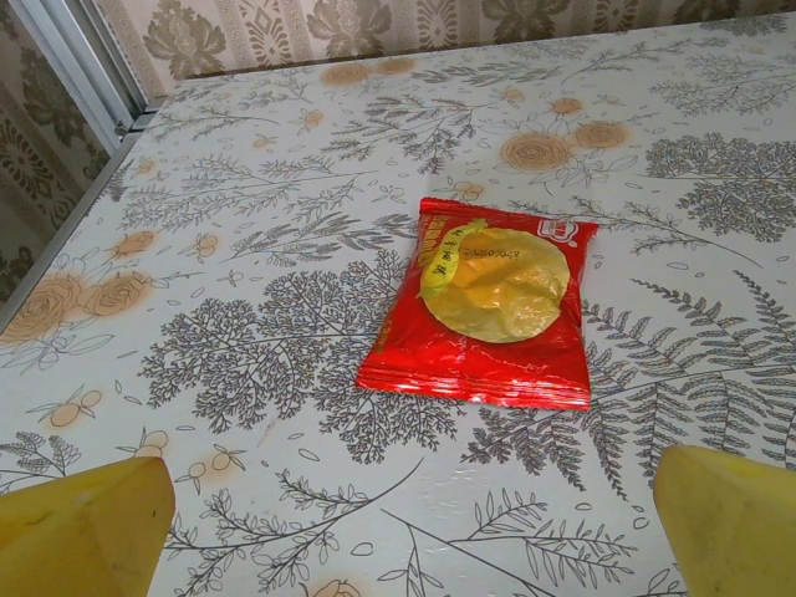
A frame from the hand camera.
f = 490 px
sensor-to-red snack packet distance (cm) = 19.0
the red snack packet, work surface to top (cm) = 2.0
